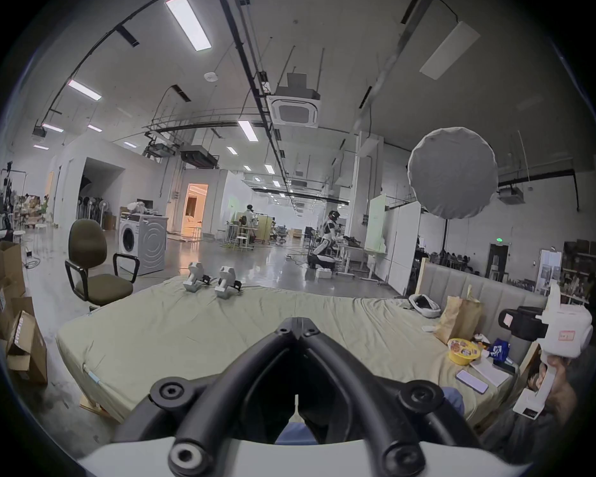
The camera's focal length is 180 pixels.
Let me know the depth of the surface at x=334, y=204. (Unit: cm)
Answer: approximately 752 cm
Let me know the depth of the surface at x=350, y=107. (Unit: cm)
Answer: approximately 476 cm
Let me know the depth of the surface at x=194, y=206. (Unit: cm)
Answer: approximately 694 cm
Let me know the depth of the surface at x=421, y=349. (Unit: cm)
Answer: approximately 61 cm
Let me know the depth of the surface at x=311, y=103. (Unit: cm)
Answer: approximately 274 cm
